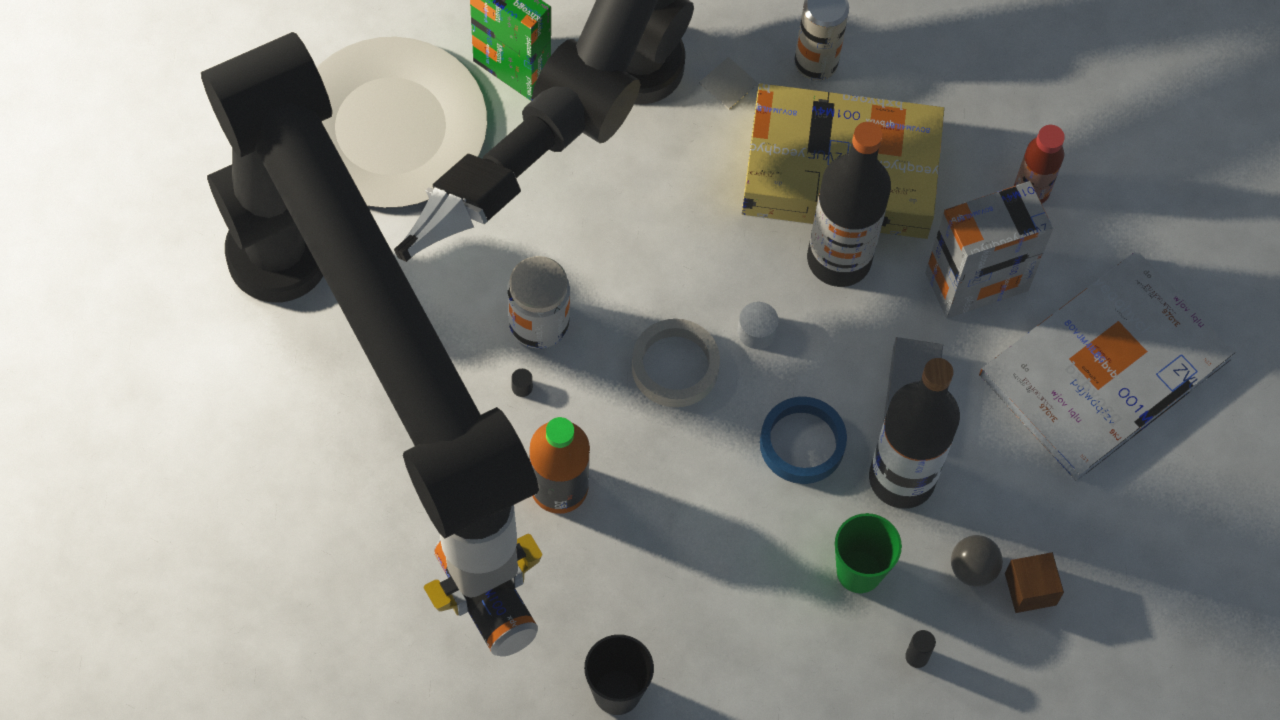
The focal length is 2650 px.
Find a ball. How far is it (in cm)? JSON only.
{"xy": [976, 560], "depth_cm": 287.5}
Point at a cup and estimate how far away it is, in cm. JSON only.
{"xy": [618, 672], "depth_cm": 286.5}
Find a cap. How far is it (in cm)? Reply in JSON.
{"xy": [522, 382], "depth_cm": 297.1}
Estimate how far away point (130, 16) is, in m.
3.17
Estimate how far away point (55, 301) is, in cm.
302.3
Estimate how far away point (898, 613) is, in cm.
290.6
